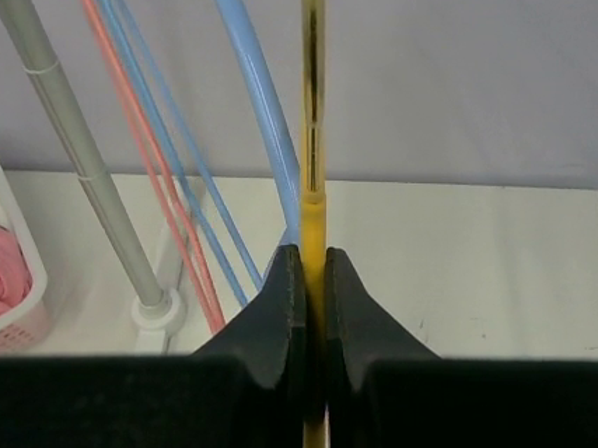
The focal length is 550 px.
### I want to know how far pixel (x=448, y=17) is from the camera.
523 millimeters

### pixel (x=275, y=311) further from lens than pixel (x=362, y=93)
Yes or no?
no

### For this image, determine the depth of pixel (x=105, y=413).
33 millimeters

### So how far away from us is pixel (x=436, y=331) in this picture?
595 millimeters

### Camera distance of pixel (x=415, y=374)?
34 millimeters

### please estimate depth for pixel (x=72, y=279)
688 millimeters

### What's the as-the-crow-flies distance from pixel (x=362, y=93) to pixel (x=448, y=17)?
132 millimeters

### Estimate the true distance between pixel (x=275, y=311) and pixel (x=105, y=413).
67 millimeters

